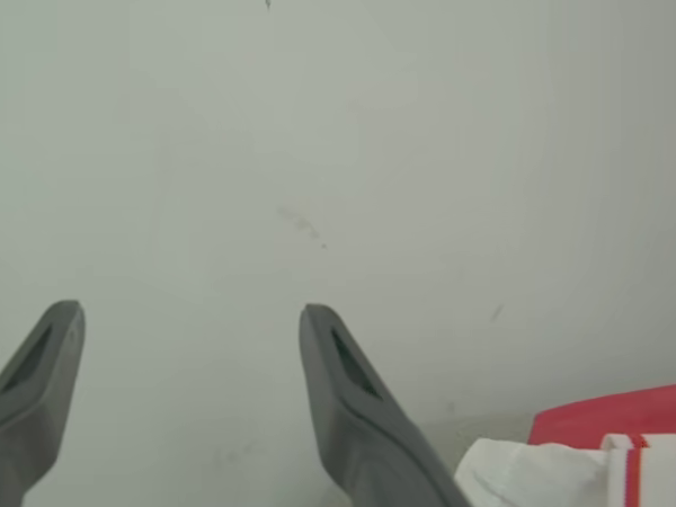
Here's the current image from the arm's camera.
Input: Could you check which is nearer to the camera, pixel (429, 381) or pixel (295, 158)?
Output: pixel (295, 158)
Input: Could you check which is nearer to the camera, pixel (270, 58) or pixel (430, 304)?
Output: pixel (270, 58)
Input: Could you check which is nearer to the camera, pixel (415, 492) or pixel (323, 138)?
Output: pixel (415, 492)
